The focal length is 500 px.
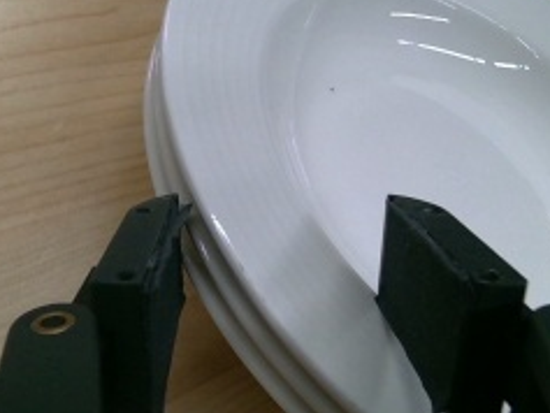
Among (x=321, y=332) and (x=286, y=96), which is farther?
(x=286, y=96)

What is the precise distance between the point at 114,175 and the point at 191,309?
5.1 centimetres

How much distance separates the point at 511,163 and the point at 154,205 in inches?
6.35

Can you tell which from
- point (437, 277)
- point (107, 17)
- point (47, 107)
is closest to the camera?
point (437, 277)

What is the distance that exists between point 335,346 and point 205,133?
4.6 centimetres

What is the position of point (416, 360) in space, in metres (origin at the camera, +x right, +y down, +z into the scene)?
(0.023, 0.025, 0.083)

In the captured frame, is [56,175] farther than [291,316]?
Yes

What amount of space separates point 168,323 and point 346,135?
0.11m

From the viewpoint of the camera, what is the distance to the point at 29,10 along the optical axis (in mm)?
175

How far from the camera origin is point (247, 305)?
0.290ft

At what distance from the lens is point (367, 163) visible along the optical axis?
0.17 m

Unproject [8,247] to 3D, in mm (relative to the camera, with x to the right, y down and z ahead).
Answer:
(-71, 11, 128)

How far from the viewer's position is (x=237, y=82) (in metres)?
0.11

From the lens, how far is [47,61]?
0.545 ft

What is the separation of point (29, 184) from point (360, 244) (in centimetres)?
9.8

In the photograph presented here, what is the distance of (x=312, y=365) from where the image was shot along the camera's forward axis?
0.273 feet

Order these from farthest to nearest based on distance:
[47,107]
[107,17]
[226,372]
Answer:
[107,17], [47,107], [226,372]

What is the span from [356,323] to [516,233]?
119mm

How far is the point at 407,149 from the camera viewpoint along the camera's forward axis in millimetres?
182

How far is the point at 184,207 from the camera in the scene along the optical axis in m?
0.09

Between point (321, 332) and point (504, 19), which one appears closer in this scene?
point (321, 332)

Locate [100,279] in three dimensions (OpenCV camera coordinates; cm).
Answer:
(-2.4, 1.0, 6.8)

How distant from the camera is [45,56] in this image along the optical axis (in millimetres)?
167
